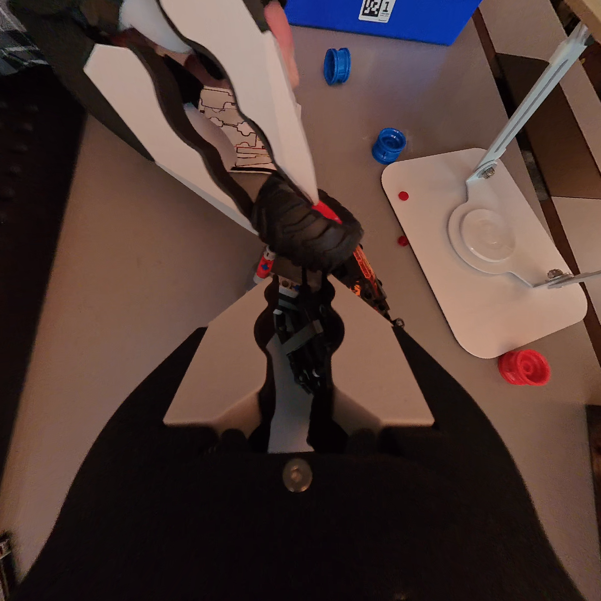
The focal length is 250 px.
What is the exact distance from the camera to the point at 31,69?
8.90 inches

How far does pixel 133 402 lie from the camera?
0.067 meters

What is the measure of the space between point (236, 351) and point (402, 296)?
200mm

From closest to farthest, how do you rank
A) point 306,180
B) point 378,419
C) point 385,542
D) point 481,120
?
1. point 385,542
2. point 378,419
3. point 306,180
4. point 481,120

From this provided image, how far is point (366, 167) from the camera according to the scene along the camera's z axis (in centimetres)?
28.1

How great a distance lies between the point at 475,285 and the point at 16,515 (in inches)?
15.60

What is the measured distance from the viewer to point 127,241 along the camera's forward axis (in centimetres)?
21.8

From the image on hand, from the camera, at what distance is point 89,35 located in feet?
0.340

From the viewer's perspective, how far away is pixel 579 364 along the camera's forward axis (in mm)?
248

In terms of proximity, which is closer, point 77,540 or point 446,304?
point 77,540

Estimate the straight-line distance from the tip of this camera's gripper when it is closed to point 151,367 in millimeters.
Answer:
139

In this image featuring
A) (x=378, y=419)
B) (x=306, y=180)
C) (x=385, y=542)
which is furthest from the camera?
(x=306, y=180)

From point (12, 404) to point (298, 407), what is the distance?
0.642 feet

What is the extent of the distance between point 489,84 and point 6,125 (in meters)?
0.552

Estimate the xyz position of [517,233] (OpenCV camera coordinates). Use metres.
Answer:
(0.238, -0.074, 0.276)

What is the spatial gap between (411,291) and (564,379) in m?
0.167

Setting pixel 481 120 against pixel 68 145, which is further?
pixel 481 120

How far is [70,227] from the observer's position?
0.214 metres

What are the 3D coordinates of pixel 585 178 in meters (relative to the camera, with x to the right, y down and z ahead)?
(0.370, -0.158, 0.327)

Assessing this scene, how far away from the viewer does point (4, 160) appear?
20.0 cm

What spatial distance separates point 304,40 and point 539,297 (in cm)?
41.4

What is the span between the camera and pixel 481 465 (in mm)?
55

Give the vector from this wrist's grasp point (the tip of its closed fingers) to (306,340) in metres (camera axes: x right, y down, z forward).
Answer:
(0.003, 0.041, 0.011)

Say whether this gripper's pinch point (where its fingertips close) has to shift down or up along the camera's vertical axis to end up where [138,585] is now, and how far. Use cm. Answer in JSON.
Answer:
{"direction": "down", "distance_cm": 5.7}

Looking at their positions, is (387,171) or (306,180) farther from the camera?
(387,171)

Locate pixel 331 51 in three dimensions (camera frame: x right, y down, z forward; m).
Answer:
(0.035, -0.280, 0.284)

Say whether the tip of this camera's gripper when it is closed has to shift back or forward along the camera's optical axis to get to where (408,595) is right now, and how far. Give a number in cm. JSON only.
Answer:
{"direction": "back", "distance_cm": 11.6}
